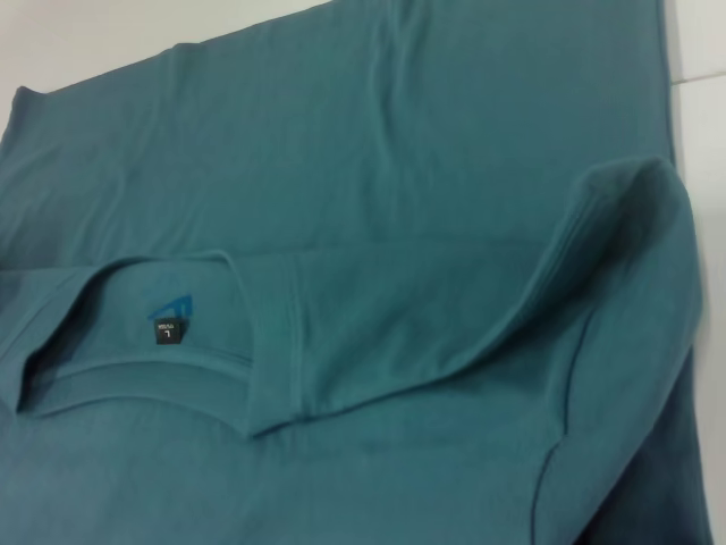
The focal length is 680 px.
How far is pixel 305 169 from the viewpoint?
0.404 metres

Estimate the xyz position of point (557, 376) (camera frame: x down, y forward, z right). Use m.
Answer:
(0.038, 0.259, 0.071)

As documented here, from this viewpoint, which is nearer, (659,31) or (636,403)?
(636,403)

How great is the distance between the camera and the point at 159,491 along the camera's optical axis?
311 mm

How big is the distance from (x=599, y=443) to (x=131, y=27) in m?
0.570

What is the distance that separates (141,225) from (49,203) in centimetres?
11.3

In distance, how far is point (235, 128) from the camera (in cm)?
46.3

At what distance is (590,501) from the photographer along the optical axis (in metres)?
0.232

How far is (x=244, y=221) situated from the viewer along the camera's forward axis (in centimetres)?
39.9

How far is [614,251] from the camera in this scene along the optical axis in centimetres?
28.0

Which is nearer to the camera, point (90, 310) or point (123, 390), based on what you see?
point (123, 390)

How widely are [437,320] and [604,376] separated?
2.90 inches

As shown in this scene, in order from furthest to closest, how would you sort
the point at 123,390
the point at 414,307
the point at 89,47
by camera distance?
the point at 89,47 → the point at 123,390 → the point at 414,307

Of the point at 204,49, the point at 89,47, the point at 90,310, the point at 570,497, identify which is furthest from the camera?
the point at 89,47

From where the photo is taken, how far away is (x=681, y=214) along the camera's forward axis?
0.277 metres

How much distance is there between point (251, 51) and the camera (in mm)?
514

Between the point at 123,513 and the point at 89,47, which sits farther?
the point at 89,47

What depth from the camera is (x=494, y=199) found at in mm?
327

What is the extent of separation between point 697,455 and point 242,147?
12.72 inches

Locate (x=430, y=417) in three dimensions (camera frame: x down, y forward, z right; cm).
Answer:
(5.6, 27.1, 2.4)

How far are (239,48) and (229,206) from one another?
173 mm

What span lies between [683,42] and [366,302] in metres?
0.199

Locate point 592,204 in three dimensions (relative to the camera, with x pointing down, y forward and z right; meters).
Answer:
(-0.028, 0.273, 0.088)
